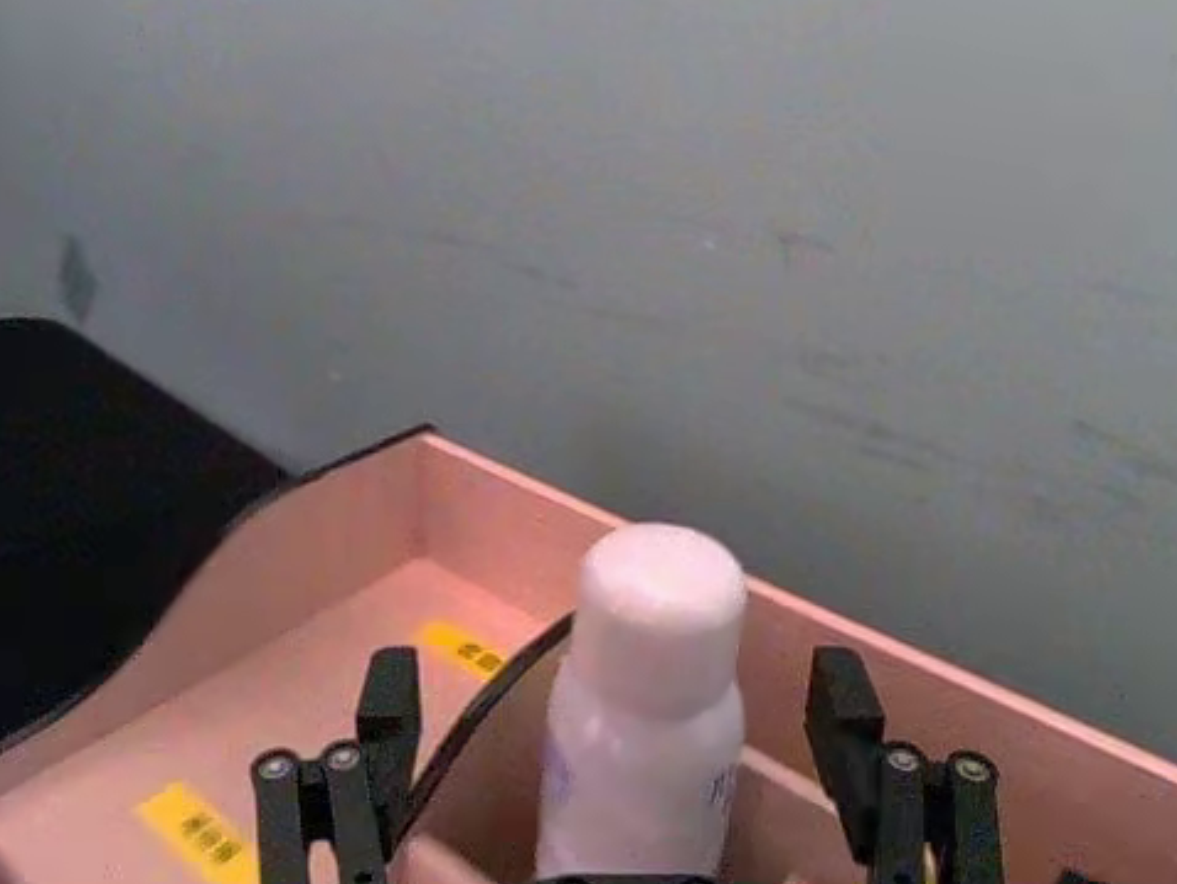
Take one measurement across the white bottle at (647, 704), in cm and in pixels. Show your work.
Real span: about 4.2 cm
Opposite edges: (549, 695), (743, 714)
Apparent span = sqrt((743 - 549)^2 + (714 - 695)^2) = 195 px
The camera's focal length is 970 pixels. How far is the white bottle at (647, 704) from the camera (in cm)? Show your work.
Distance = focal length * real span / apparent span = 970 * 4.2 / 195 = 20.9 cm
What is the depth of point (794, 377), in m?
0.350
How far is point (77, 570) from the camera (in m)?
0.498
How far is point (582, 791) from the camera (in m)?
0.206
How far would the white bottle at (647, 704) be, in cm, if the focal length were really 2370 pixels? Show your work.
Distance = focal length * real span / apparent span = 2370 * 4.2 / 195 = 51.0 cm
